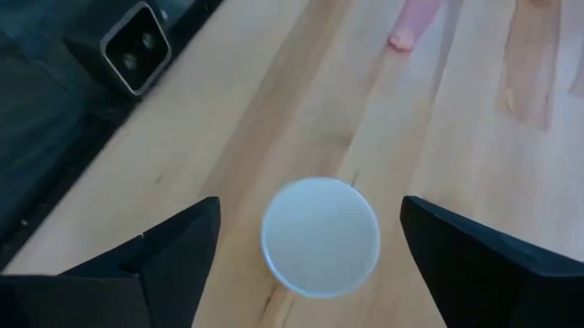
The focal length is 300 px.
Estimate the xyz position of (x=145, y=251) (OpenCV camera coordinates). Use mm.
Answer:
(-32, 19, 65)

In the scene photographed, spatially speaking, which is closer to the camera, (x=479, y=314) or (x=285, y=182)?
(x=479, y=314)

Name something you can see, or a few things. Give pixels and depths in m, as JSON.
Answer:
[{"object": "orange bottle", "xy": [320, 236], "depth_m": 0.106}]

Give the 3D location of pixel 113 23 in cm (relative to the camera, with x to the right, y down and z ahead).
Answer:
(-9.3, -7.5, 15.5)

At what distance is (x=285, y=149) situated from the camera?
194 millimetres

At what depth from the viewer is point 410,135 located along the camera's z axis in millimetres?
205

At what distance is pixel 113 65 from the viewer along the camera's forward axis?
0.536 ft

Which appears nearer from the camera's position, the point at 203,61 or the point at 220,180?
the point at 220,180

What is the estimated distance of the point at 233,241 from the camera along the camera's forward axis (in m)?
0.169

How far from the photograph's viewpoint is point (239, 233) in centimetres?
17.1

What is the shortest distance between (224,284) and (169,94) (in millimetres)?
131

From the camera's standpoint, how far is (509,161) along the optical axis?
203 mm

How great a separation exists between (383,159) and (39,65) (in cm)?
24.6

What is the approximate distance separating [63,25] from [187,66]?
0.331 feet

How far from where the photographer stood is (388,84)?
22.1 centimetres

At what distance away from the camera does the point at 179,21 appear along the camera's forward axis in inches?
9.02

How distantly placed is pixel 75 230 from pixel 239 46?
0.162 metres
